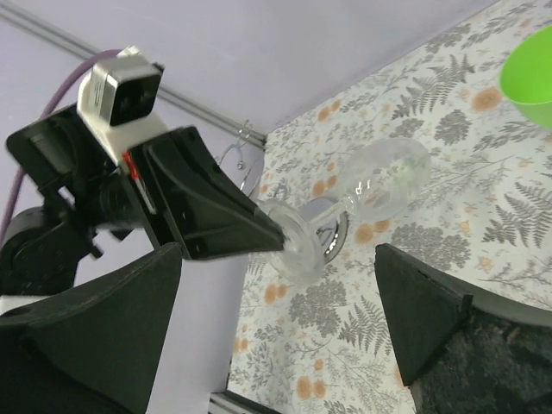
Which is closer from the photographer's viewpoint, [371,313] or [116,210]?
[116,210]

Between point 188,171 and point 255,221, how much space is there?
0.209 feet

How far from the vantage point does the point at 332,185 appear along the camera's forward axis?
0.73 m

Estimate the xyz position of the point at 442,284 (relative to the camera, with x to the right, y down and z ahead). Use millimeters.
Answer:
(47, 21, 96)

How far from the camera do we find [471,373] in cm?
7.5

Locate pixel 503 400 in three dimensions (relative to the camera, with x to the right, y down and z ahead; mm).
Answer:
(46, 39, 68)

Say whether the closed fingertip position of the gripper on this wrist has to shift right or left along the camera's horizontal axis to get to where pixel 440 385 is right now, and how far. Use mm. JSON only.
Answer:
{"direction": "right", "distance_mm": 44}

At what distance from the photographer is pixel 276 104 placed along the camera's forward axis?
2.979 feet

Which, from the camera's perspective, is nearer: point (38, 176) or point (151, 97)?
point (151, 97)

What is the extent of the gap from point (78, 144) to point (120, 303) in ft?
0.77

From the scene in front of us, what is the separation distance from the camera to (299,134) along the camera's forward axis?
892 millimetres

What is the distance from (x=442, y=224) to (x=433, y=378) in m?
0.46

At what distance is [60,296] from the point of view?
0.09 meters

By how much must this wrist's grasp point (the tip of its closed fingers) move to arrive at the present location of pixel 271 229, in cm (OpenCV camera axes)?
(-0.5, -0.4, 10.4)

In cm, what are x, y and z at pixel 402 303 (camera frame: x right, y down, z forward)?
(4.3, 3.2, 11.8)

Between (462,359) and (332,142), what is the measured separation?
2.383 feet

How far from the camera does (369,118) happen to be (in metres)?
0.70

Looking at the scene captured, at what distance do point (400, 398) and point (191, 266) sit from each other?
1.884 feet

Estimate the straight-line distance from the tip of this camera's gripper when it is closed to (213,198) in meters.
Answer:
0.12

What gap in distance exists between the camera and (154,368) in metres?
0.12

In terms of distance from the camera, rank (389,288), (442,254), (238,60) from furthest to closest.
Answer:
(238,60)
(442,254)
(389,288)

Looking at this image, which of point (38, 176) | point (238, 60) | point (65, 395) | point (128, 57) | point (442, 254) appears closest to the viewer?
point (65, 395)

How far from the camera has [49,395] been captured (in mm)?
69

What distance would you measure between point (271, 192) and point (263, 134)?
23.8 centimetres

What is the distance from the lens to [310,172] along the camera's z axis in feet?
2.63

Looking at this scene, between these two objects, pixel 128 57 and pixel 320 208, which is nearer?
pixel 128 57

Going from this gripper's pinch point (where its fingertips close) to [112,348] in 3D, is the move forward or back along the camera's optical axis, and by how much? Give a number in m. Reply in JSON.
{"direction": "back", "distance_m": 0.059}
